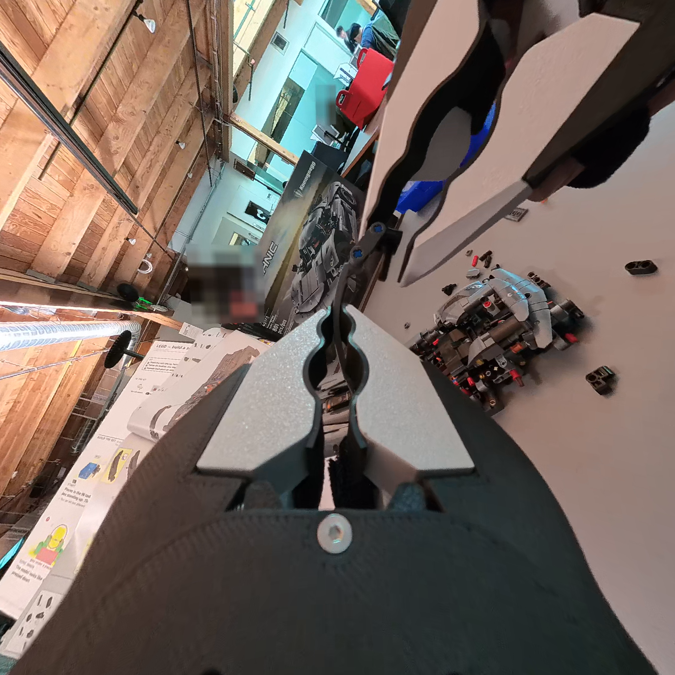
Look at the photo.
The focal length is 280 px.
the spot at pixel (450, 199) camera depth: 114 millimetres
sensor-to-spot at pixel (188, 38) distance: 4394 millimetres
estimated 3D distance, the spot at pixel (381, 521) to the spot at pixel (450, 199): 115 millimetres
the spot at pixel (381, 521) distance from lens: 51 millimetres
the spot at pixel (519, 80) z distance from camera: 94 millimetres
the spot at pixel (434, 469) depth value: 63 millimetres
